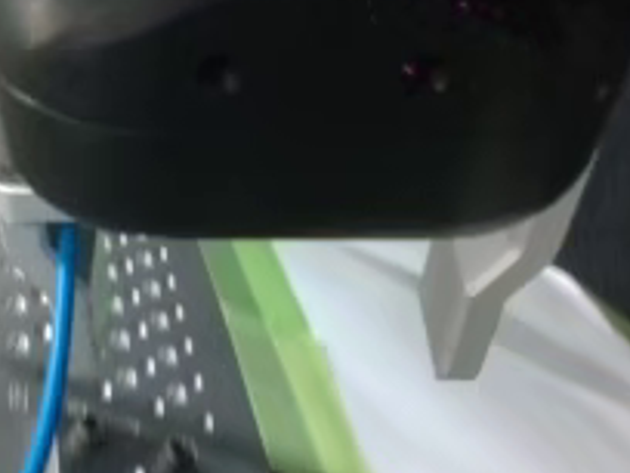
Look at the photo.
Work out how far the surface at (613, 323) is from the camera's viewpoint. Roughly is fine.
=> Approx. 77 centimetres.
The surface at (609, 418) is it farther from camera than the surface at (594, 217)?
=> No.
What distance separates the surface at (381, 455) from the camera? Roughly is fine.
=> Approx. 37 centimetres.
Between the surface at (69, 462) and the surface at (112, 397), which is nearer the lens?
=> The surface at (69, 462).
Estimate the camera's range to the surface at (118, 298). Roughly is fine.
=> Approx. 35 centimetres.
